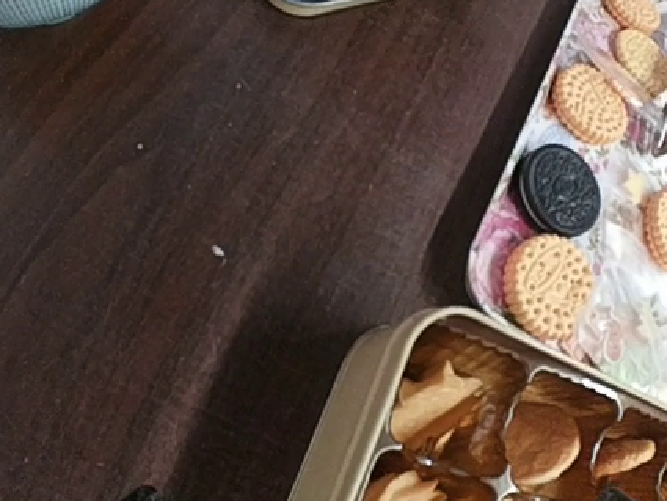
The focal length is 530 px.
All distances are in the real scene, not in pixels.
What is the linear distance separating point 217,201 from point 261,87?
0.055m

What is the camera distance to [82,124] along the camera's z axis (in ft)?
0.641

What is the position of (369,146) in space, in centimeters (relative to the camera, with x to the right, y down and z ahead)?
(1.5, -4.5, 22.5)

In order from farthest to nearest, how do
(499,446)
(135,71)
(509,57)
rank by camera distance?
(509,57) > (135,71) > (499,446)

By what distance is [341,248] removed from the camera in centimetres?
21.0

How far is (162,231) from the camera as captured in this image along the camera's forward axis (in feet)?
0.636

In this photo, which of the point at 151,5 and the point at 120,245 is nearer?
the point at 120,245

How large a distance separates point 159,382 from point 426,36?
202 millimetres

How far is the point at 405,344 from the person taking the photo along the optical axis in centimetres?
14.8

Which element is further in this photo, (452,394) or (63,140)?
(63,140)

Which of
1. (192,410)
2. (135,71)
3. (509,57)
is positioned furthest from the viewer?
(509,57)

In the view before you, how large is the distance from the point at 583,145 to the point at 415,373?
0.543 ft

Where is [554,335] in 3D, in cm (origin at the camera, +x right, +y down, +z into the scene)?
(9.4, 3.6, 21.0)

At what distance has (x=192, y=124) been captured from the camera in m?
0.207

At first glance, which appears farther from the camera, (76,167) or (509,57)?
(509,57)

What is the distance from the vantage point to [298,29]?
23.2 cm

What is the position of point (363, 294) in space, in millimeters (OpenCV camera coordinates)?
(12, 17, 208)

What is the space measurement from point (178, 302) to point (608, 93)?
0.802ft

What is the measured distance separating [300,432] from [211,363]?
1.64 inches

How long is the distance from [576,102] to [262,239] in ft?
0.578

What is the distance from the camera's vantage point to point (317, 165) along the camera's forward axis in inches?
8.53

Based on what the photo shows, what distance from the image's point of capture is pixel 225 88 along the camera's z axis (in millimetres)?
215

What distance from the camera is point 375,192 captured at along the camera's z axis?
0.220 metres
